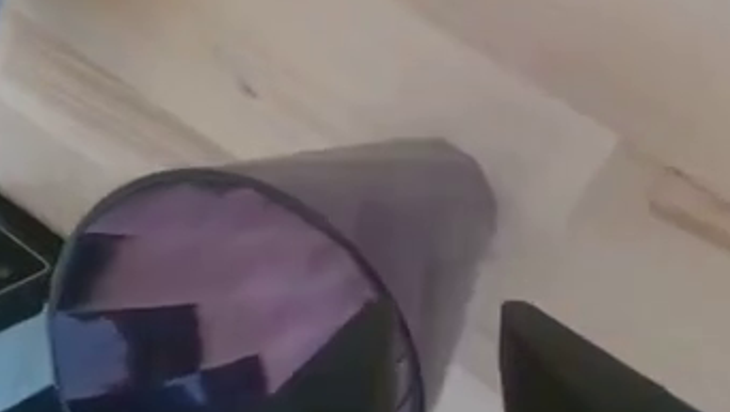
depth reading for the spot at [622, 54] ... 25.1 cm
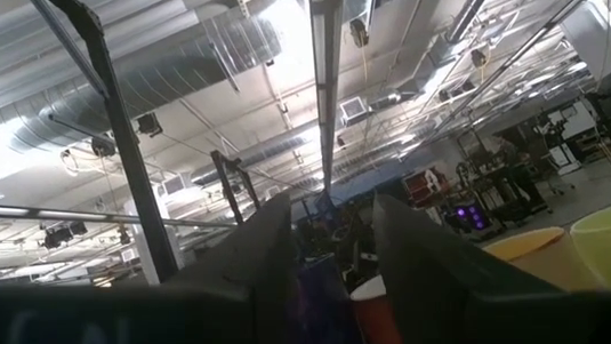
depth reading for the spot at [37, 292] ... 3.4 cm
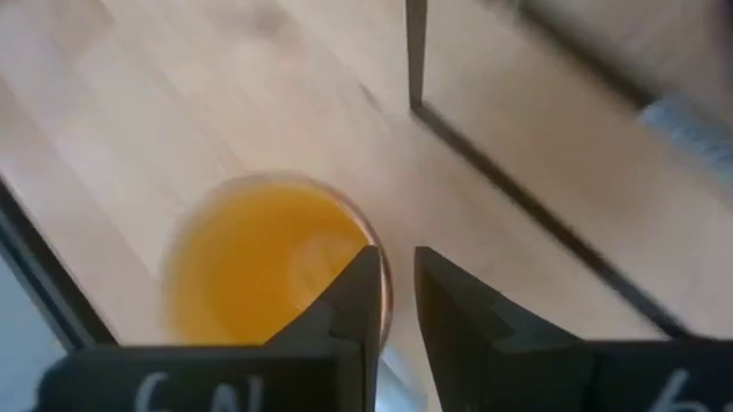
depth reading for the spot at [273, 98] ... 24.6 cm
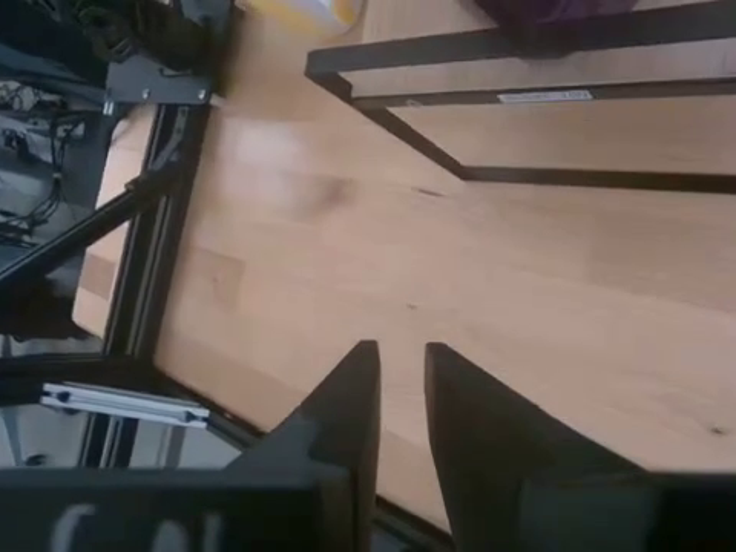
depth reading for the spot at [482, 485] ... 7.3 cm
